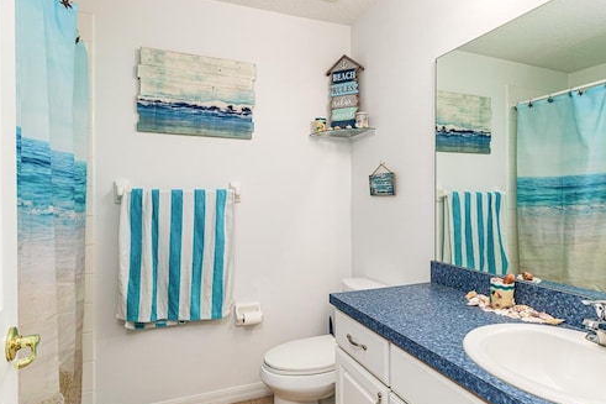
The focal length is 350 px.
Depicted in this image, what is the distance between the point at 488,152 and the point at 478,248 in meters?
0.41

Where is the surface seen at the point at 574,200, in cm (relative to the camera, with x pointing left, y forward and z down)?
(-89, 115, 0)

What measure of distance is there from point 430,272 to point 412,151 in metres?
0.63

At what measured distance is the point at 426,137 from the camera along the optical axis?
175 centimetres

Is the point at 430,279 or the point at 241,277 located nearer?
the point at 430,279

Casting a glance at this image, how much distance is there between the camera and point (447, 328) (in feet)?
3.52

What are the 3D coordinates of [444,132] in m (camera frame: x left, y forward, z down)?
(-0.66, 1.63, -0.32)

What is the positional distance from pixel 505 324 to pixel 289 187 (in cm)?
145

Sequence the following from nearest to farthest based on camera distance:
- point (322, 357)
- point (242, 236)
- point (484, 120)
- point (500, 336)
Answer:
point (500, 336), point (484, 120), point (322, 357), point (242, 236)

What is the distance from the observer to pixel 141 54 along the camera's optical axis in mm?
1904

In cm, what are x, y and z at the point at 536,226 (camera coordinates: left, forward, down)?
(-85, 127, 9)

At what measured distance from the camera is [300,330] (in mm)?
2285

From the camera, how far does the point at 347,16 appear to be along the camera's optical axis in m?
2.28

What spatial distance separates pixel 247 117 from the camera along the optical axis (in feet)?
6.95

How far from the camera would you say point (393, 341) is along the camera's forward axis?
3.51ft

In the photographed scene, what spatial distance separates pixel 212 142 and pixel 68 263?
38.4 inches

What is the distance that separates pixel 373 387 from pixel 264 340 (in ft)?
3.78

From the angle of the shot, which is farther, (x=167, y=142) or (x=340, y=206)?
(x=340, y=206)

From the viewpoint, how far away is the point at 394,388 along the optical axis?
3.53 feet

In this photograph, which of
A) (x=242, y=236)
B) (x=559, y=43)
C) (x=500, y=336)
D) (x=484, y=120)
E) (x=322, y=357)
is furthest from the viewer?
(x=242, y=236)

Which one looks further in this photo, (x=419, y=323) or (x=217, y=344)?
(x=217, y=344)

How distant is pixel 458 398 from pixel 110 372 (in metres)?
1.82

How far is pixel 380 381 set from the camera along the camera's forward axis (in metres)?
1.14
